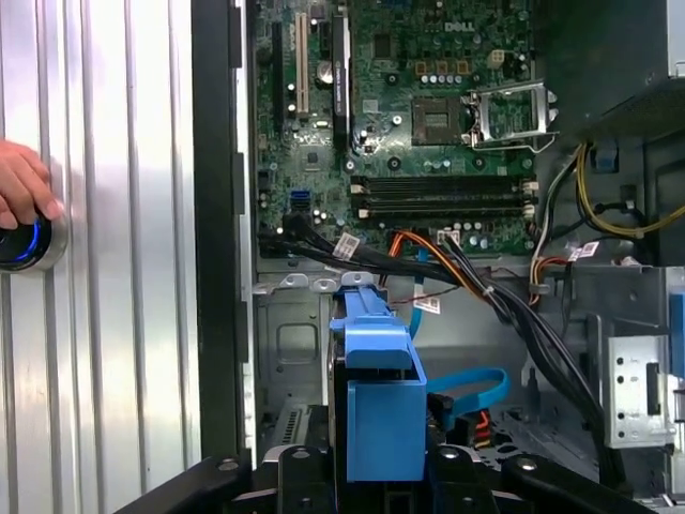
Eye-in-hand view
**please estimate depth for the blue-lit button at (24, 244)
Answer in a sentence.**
Seen from the camera, the blue-lit button at (24, 244) lies at a depth of 35 cm.

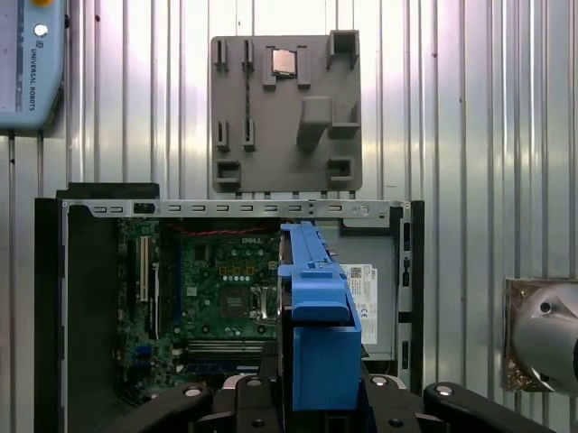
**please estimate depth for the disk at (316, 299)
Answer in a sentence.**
Seen from the camera, the disk at (316, 299) lies at a depth of 11 cm.

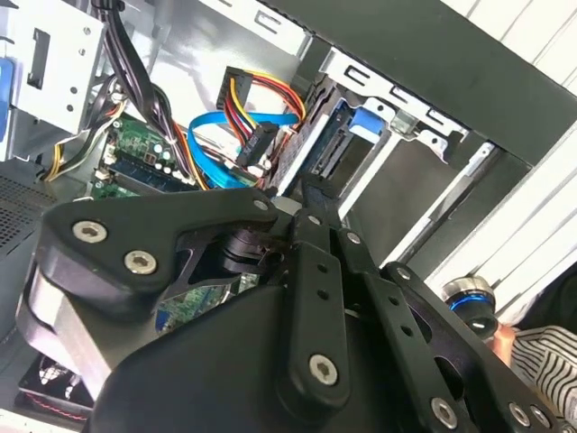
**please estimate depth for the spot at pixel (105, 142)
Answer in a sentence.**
Seen from the camera, the spot at pixel (105, 142) lies at a depth of 35 cm.

